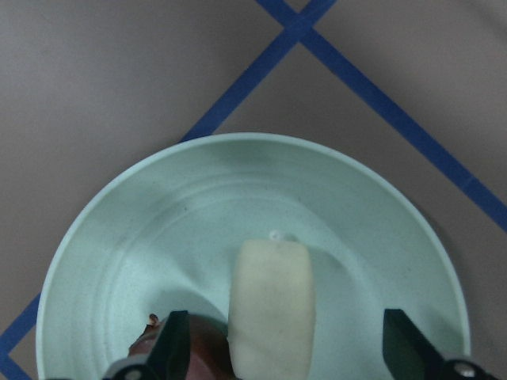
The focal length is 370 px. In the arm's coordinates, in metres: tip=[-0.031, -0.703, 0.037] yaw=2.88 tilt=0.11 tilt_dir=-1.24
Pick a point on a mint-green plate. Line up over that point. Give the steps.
Mint-green plate: pixel (152, 247)
Where the gripper would land: (283, 322)
Error right in the picture ≈ -0.067 m
Error up in the picture ≈ 0.030 m
Picture right, in the arm's axes = (cos(yaw), sin(yaw)) = (cos(2.88), sin(2.88)) = (-0.966, 0.259)
Picture up, in the arm's axes = (-sin(yaw), cos(yaw)) = (-0.259, -0.966)
Move = error right * picture right + error up * picture up = -0.067 * (-0.966, 0.259) + 0.030 * (-0.259, -0.966) = (0.057, -0.046) m
Target = tip + move = (-0.031, -0.703) + (0.057, -0.046) = (0.026, -0.749) m
Distance to move = sqrt(0.057^2 + (-0.046)^2) = 0.073 m
Already lined up (within 0.02 m)? 0.073 >= 0.02, so no
